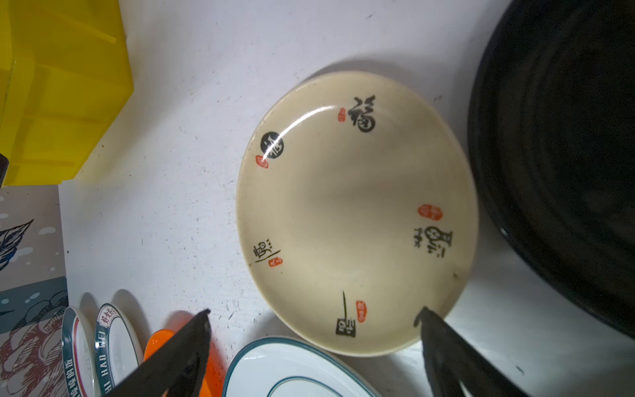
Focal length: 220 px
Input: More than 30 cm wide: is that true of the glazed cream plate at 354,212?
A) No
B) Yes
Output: A
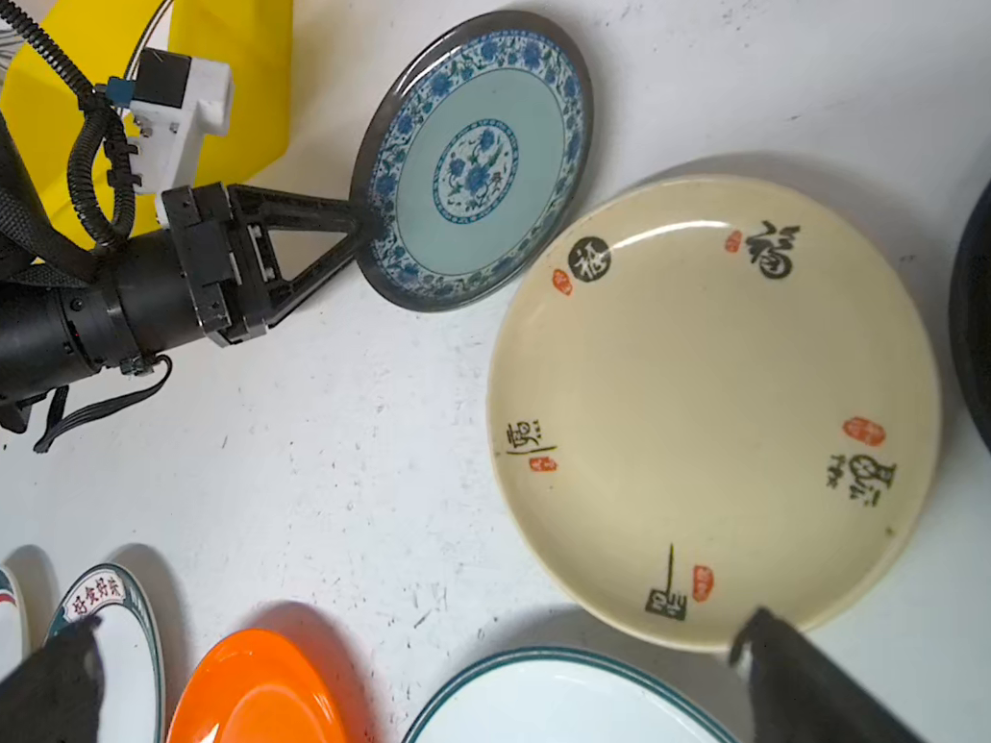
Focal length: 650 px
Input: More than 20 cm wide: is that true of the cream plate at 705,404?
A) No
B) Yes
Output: A
